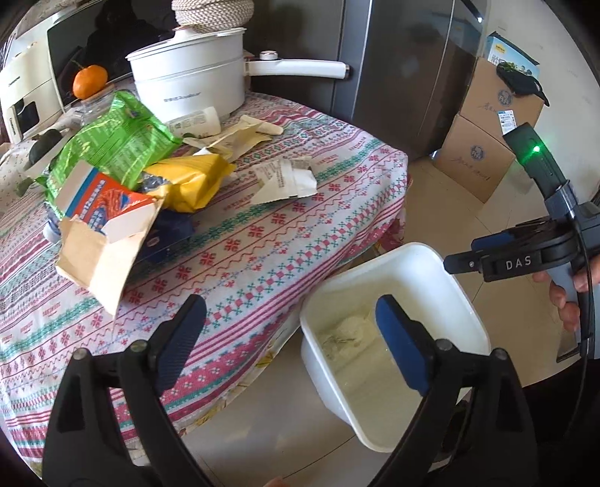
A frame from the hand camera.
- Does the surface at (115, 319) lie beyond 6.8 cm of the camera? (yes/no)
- yes
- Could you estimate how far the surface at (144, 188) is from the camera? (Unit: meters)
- approx. 0.203 m
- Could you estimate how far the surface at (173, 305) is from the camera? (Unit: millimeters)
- approx. 183 mm
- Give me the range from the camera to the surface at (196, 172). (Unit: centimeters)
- approx. 18.9 cm
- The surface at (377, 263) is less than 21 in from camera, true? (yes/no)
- yes
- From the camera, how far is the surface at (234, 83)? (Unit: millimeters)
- approx. 345 mm
